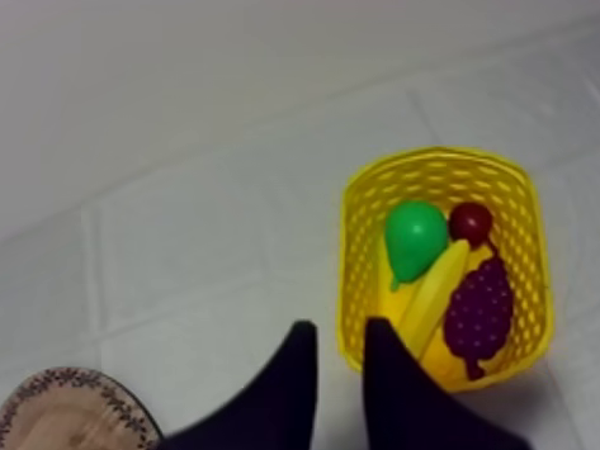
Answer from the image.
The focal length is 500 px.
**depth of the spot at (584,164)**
19.7 inches

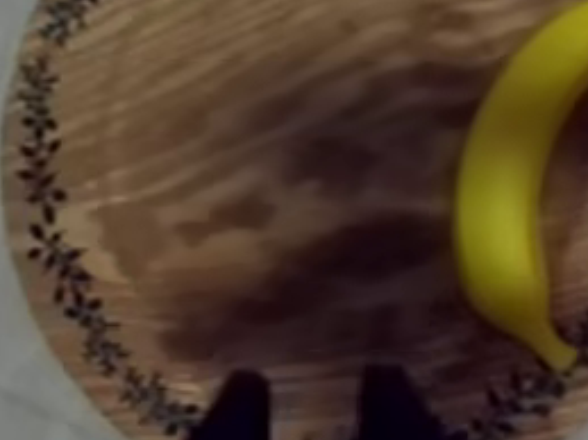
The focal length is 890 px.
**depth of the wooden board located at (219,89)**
14.7 inches

